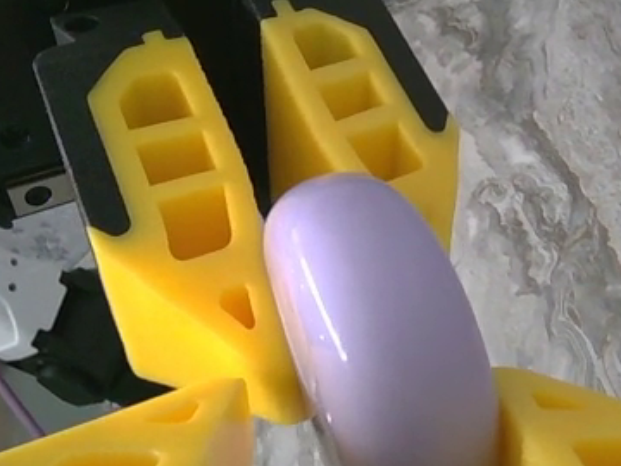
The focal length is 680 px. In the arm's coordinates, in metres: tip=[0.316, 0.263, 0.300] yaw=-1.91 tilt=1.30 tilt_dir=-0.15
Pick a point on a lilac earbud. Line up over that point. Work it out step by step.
Lilac earbud: pixel (390, 356)
Spot straight below the gripper: (363, 404)
Offset right in the picture ≈ 0.016 m
Offset up in the picture ≈ -0.005 m, after correcting for the viewing angle (in raw pixels, the point is above the landing spot)
Picture right, in the arm's axes = (cos(yaw), sin(yaw)) = (cos(-1.91), sin(-1.91)) = (-0.333, -0.943)
Picture up, in the arm's axes = (-sin(yaw), cos(yaw)) = (0.943, -0.333)
Move = offset right * picture right + offset up * picture up = 0.016 * (-0.333, -0.943) + (-0.005) * (0.943, -0.333) = (-0.010, -0.013) m
Goal = tip + move = (0.316, 0.263) + (-0.010, -0.013) = (0.306, 0.250) m
Distance to move = sqrt((-0.010)^2 + (-0.013)^2) = 0.016 m
Already lined up (within 0.02 m)? 0.016 < 0.02, so yes
